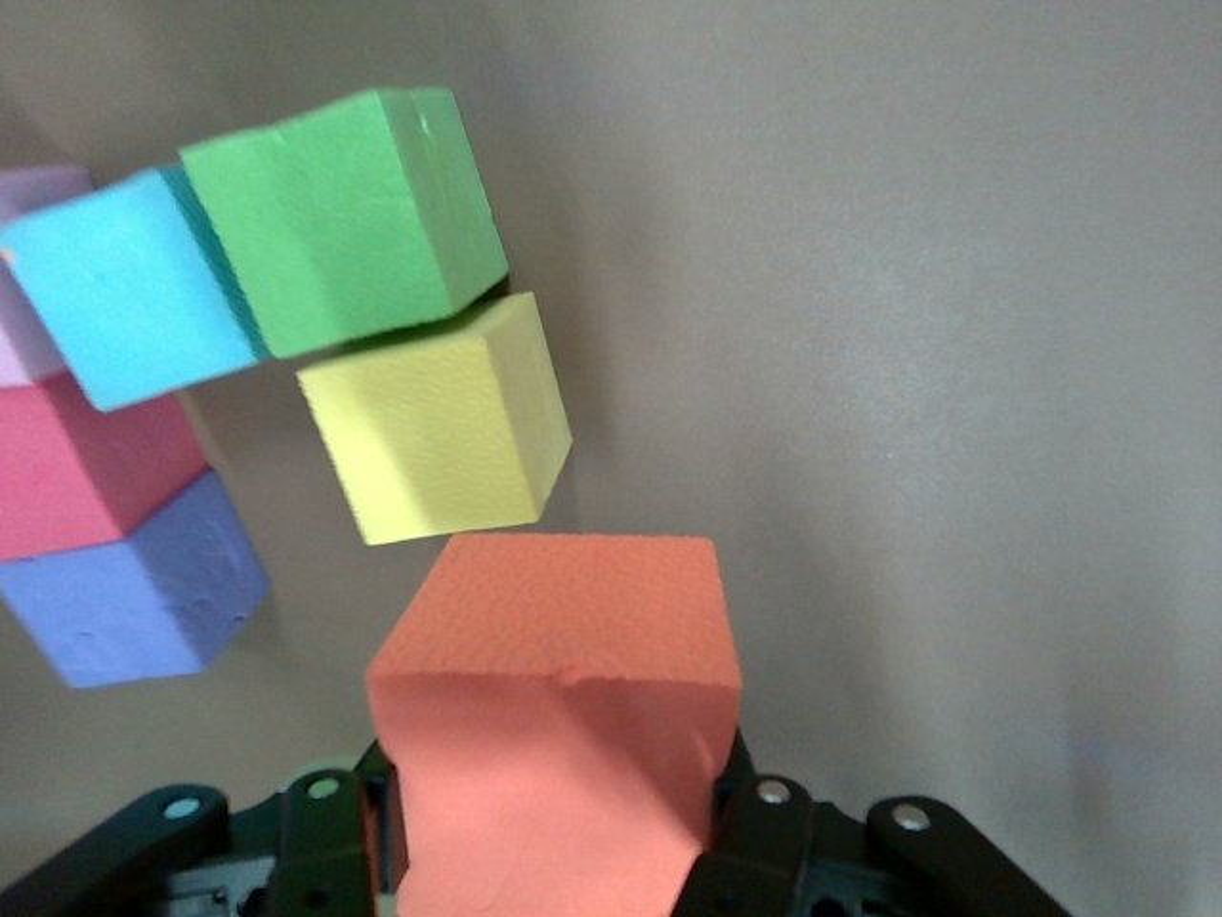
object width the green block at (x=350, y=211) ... 3.1 in
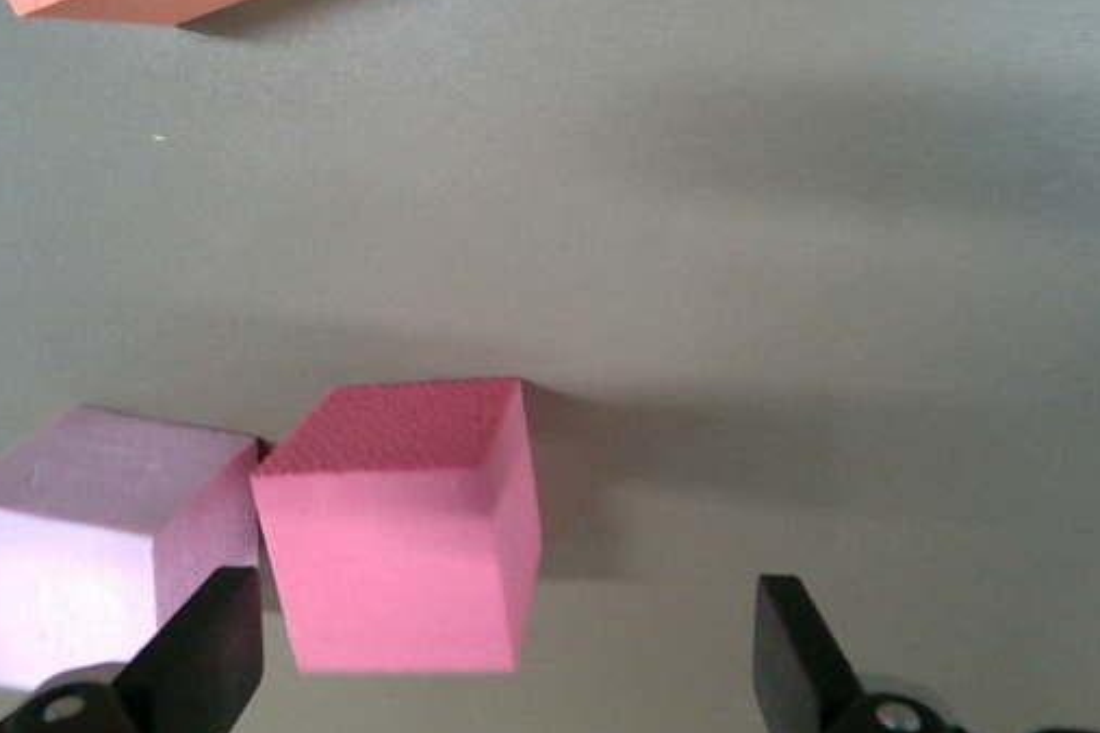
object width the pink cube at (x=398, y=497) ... 3.1 in
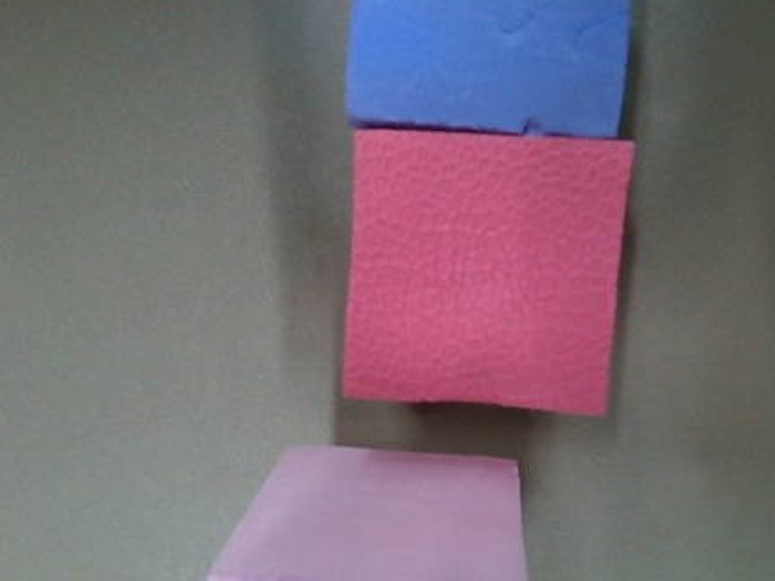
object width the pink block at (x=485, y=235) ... 2.3 in
